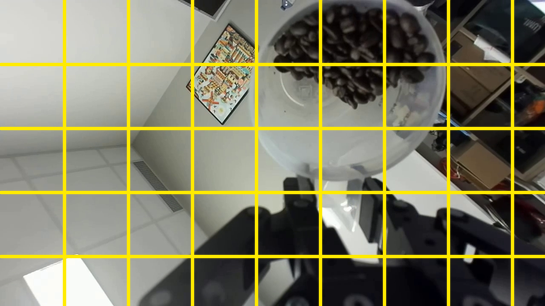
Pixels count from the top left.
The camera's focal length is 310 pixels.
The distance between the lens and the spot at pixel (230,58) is 8 feet.
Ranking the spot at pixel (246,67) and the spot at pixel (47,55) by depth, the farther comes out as the spot at pixel (246,67).
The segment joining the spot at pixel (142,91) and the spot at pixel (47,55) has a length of 3 feet.
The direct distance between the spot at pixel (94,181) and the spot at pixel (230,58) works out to 5 feet.
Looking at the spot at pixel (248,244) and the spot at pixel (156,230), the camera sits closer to the spot at pixel (248,244).
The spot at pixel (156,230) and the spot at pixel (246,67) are 5 feet apart.
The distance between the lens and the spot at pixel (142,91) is 8 feet.
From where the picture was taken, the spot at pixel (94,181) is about 8 feet away.
